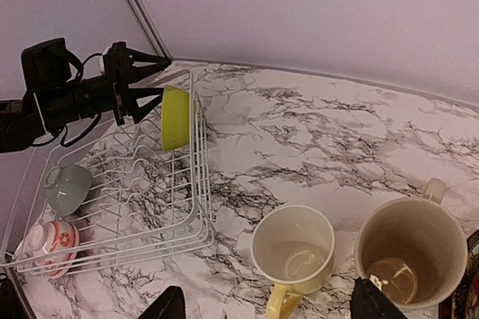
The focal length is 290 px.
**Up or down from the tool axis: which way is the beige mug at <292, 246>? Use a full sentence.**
For pointing at the beige mug at <292, 246>, the required vertical shift in gripper coordinates is down.

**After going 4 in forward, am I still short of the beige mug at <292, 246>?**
Yes

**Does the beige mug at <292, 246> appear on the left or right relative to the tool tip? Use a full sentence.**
To bring the tool in line with the beige mug at <292, 246>, nudge it right.

